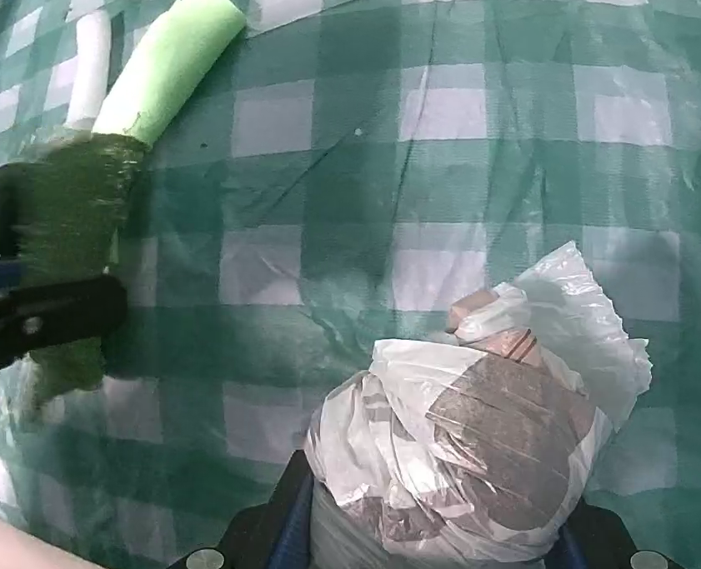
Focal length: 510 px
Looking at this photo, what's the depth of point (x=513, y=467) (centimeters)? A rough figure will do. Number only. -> 7
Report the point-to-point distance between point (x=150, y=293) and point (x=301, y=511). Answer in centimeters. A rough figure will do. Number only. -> 15
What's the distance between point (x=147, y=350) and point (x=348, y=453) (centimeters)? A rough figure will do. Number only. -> 15
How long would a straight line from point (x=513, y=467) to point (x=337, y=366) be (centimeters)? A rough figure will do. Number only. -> 11
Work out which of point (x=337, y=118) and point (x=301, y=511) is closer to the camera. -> point (x=301, y=511)
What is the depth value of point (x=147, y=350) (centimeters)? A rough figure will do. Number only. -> 21
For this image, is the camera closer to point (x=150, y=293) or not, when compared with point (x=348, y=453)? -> No.
